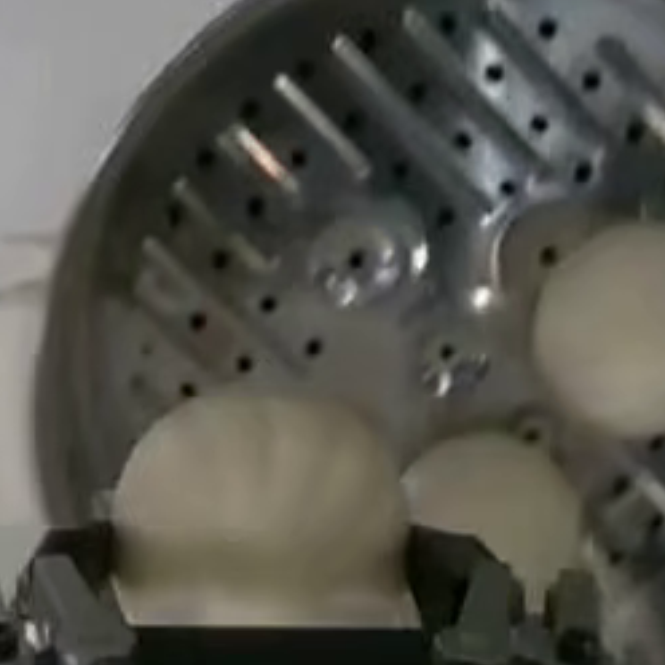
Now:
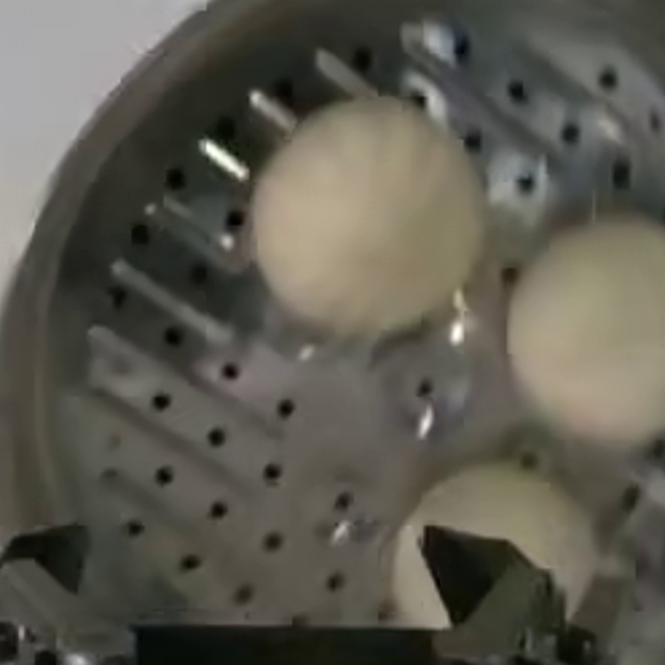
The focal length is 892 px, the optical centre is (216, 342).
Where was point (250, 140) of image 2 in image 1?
[326, 84]
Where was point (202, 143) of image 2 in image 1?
[280, 80]
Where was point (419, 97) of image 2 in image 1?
[495, 72]
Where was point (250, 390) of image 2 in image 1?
[284, 324]
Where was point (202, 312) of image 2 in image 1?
[252, 243]
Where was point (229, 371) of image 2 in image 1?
[267, 303]
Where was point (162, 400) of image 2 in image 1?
[198, 320]
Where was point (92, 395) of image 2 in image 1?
[134, 305]
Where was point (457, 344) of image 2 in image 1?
[484, 316]
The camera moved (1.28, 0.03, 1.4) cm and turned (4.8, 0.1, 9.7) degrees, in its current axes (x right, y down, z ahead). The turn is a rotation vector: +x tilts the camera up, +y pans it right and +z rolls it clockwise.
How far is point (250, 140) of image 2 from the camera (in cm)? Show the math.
Match in image 1: (326, 84)
Lens distortion: small
With the camera's turn undone = (326, 84) rotated by (-4.8, -0.1, -9.7) degrees = (284, 149)
Disparity in x = 284 - 250 = 34 px
Pixels from centre = 284 - 216 = 68 px
Depth = (focal length · move right - pixels from centre · move ahead) / disparity = (892 · 1.28 - 68 · 1.4) / 34 = (1141.76 - 95.2) / 34 = 1046.56 / 34 = 30.8 cm
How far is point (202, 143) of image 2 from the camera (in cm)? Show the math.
Match in image 1: (280, 80)
Lens distortion: small
With the camera's turn undone = (280, 80) rotated by (-4.8, -0.1, -9.7) degrees = (239, 152)
Disparity in x = 239 - 202 = 37 px
Pixels from centre = 239 - 216 = 23 px
Depth = (focal length · move right - pixels from centre · move ahead) / disparity = (892 · 1.28 - 23 · 1.4) / 37 = (1141.76 - 32.2) / 37 = 1109.56 / 37 = 30.0 cm
